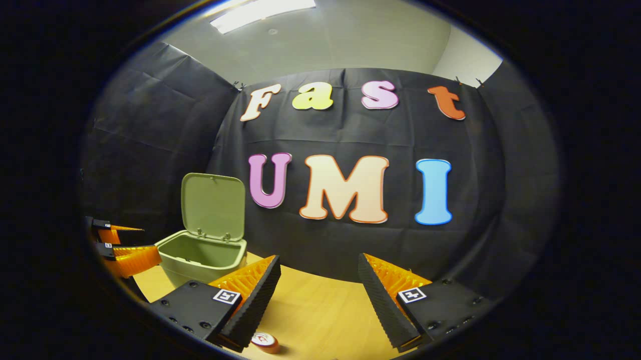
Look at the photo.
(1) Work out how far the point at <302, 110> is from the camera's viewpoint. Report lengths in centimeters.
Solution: 88.0 cm, roughly.
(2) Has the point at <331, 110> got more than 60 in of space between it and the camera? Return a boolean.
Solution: false
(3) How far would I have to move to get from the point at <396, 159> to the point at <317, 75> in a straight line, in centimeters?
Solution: 92.2 cm or so.
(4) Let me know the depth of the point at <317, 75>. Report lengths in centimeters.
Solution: Estimated at 94.3 cm.
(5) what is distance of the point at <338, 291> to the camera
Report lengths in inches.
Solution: It's roughly 22.5 in from the lens.
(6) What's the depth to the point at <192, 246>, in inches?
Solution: That's 14.5 in.
